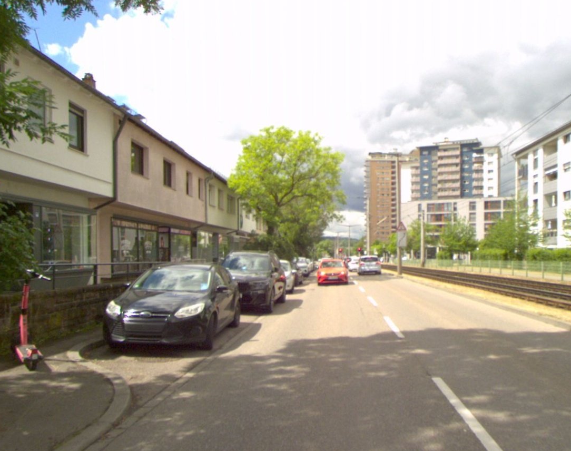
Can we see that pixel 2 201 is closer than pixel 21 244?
No

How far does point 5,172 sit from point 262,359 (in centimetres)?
807

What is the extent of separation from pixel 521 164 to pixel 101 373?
59.4 metres

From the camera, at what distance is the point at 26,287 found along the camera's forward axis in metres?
4.67

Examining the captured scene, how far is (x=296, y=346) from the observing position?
29.6 feet

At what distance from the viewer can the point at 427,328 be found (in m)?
10.9

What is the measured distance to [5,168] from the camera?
12066 millimetres

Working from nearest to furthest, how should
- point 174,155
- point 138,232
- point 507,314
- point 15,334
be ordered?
point 15,334 < point 507,314 < point 138,232 < point 174,155

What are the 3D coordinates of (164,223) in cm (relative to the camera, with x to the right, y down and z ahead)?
(-595, -1, 2502)

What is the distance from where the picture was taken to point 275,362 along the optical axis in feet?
25.4

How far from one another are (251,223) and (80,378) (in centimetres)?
3892

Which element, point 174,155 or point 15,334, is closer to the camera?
point 15,334

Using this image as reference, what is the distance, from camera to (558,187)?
4612 cm

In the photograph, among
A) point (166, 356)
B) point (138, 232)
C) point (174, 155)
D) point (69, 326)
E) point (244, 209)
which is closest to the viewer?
point (166, 356)

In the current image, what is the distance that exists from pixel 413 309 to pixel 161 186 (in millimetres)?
12689

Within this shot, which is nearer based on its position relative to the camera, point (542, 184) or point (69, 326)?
point (69, 326)

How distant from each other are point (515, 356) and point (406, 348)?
190 cm

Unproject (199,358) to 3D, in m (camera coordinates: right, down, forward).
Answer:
(-1.40, 2.26, 8.17)

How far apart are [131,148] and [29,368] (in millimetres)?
15236

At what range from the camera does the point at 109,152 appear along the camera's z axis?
17.4 m

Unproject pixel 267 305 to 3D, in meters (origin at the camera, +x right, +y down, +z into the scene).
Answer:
(-0.43, 2.25, 13.28)

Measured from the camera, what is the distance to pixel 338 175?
1393 inches

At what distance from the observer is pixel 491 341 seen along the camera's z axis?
28.5 ft
